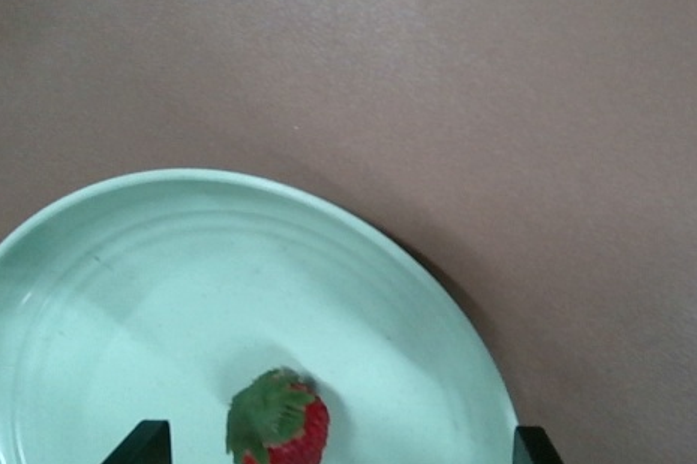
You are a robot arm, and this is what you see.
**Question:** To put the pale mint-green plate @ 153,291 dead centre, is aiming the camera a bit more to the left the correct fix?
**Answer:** Yes

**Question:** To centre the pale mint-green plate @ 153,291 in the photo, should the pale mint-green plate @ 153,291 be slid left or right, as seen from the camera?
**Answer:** Right

